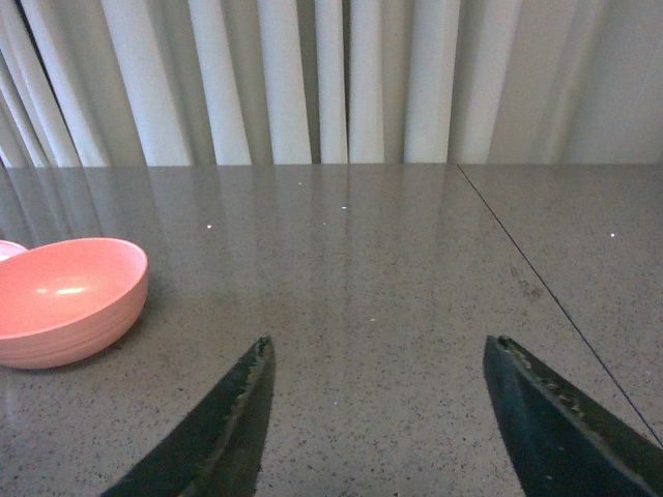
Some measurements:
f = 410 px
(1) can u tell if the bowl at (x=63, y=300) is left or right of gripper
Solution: Left.
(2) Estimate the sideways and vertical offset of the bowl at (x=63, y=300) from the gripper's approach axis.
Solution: 23.7 centimeters left and 13.9 centimeters down.
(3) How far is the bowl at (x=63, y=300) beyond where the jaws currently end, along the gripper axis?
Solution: 20.4 centimeters.
